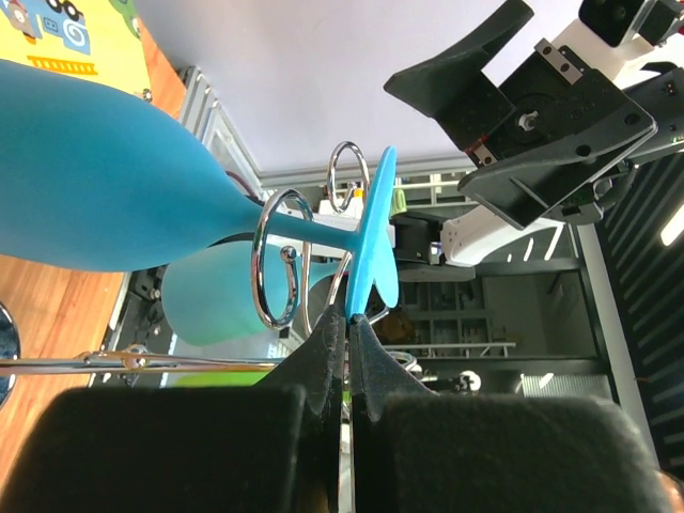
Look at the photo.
Question: Estimate the camera's range to the surface at (483, 43). A rough figure will do.
Answer: 29 centimeters

Question: What distance is there between the surface at (65, 277) and the surface at (549, 126)? A rough figure will do.
Answer: 48 centimeters

Question: Let me know the depth of the surface at (549, 126). A rough figure will do.
Answer: 29 centimeters

Question: Distance between the surface at (576, 201) and the surface at (556, 279) please
A rough figure will do.
Answer: 449 centimeters

